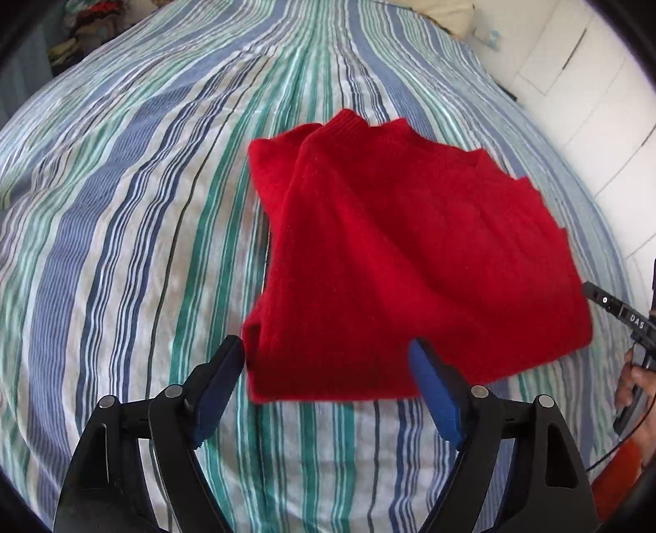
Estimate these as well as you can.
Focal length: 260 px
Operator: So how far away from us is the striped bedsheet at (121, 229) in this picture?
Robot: Roughly 0.130m
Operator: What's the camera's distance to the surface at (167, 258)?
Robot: Roughly 0.132m
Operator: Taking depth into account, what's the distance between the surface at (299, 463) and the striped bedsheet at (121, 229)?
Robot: Roughly 0.180m
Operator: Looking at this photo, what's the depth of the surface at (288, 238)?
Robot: Roughly 0.134m
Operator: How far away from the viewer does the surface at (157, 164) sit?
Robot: Roughly 0.163m
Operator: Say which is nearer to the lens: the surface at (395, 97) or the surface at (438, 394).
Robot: The surface at (438, 394)
